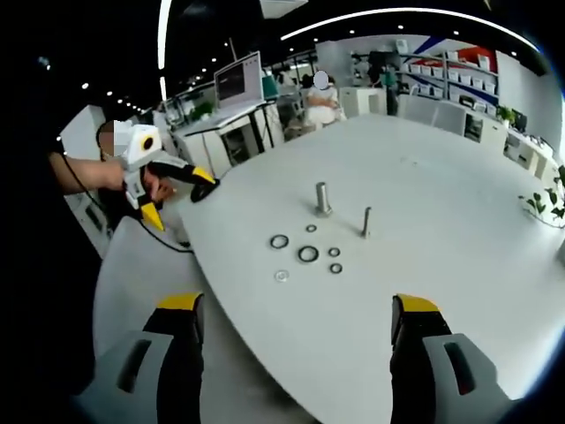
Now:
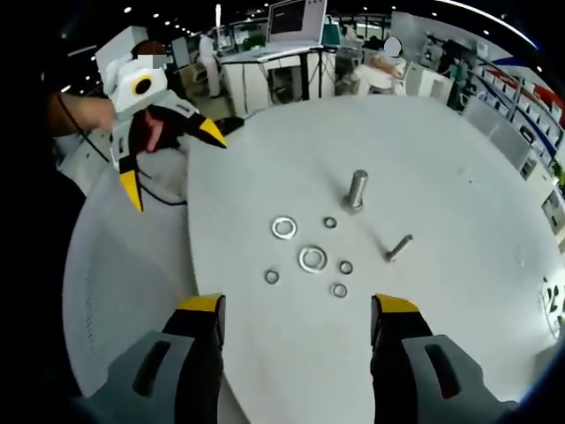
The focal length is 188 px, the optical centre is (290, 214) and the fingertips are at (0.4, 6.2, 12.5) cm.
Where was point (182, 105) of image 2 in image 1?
[175, 160]
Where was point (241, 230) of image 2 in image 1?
[246, 254]
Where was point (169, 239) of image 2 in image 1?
[185, 277]
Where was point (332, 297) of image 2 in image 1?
[331, 274]
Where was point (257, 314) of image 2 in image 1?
[278, 306]
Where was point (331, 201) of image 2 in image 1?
[307, 214]
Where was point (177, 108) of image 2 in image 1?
[172, 162]
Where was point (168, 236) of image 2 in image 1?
[184, 277]
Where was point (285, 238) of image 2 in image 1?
[282, 249]
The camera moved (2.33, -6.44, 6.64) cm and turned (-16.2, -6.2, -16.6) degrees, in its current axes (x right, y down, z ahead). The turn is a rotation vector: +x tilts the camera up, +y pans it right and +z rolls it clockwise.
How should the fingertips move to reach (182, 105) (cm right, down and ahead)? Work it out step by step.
Match in image 1: (175, 160)
Lens distortion: too large to triangulate
Depth by eye ≈ 18.1 cm
Right of the camera ≈ -13.9 cm
Down from the camera ≈ -14.1 cm
Offset = (right, down, depth) − fingertips = (-13.9, -14.1, 18.1) − (0.4, 6.2, 12.5) = (-14.3, -20.3, 5.6) cm
Between the fingers? no
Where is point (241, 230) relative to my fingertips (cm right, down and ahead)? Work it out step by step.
Match in image 1: (246, 254)
Lens distortion: small
Corrected for the turn = (246, 254) rotated by (16.2, 6.2, 16.6) degrees = (266, 190)
Parallax in y = 190 − 230 = -40 px
Pixels from centre = 190 − 214 = -24 px
Depth = (focal length × move down − pixels from centre × move ahead) / parallax = (188 × (-6.44) − (-24) × 6.64) / (-40) = (-1210.72 − (-159.36)) / (-40) = -1051.36 / (-40) = 26.3 cm
Right of the camera ≈ -7.0 cm
Down from the camera ≈ 2.3 cm
Offset = (right, down, depth) − fingertips = (-7.0, 2.3, 26.3) − (0.4, 6.2, 12.5) = (-7.4, -3.9, 13.8) cm
Between the fingers? no
